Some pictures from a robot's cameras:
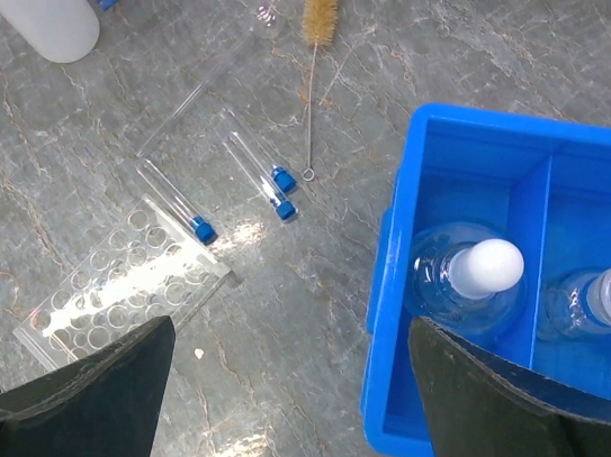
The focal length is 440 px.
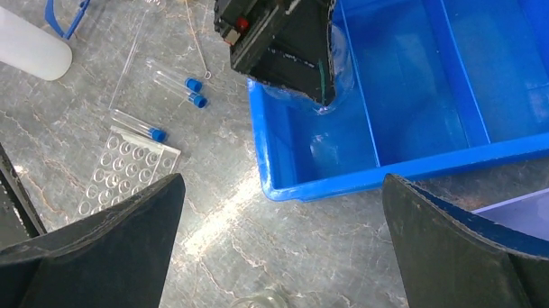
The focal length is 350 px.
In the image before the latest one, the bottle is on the right.
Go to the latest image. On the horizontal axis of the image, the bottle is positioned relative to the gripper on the left.
